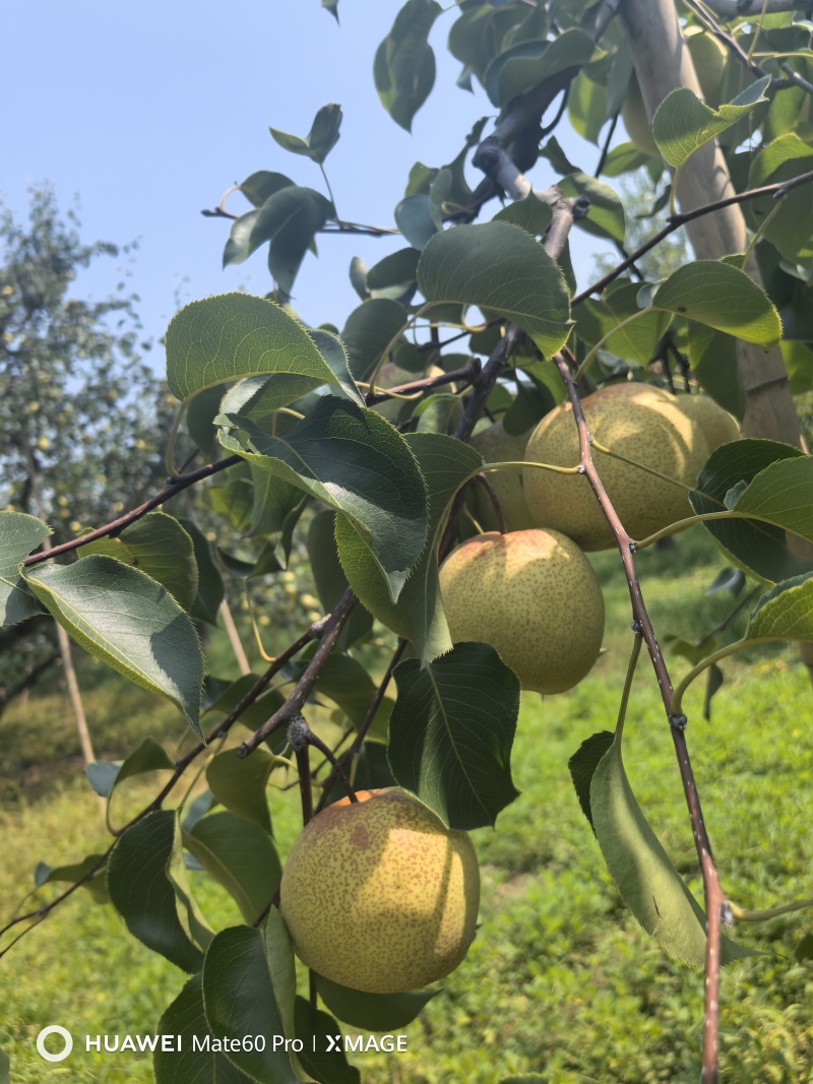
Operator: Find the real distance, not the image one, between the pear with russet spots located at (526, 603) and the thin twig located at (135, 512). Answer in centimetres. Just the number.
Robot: 18.2
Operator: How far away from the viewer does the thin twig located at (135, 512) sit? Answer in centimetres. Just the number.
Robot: 50.4
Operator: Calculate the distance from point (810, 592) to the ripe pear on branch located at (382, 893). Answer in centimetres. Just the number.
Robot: 24.5
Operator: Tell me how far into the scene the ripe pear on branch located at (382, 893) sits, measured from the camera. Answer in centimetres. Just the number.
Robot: 51.4
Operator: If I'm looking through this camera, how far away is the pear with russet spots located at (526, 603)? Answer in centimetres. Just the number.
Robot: 54.4
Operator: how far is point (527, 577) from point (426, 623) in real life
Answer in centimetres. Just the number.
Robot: 10.1
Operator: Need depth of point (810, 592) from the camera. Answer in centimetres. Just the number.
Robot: 36.7
